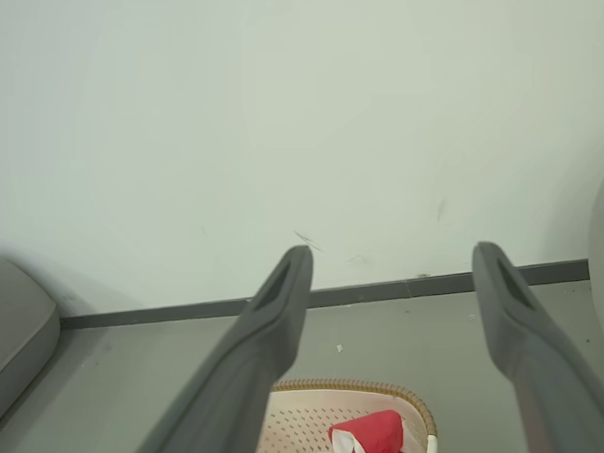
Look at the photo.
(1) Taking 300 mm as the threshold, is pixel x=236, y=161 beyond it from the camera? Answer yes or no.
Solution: yes
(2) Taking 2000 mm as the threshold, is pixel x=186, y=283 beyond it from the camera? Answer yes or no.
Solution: no
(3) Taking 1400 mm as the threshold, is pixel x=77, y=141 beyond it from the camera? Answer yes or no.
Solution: no
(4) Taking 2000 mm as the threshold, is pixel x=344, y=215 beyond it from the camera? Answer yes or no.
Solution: no
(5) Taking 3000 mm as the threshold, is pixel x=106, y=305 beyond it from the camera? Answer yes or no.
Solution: no
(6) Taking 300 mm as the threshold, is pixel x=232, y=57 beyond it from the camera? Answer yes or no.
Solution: yes
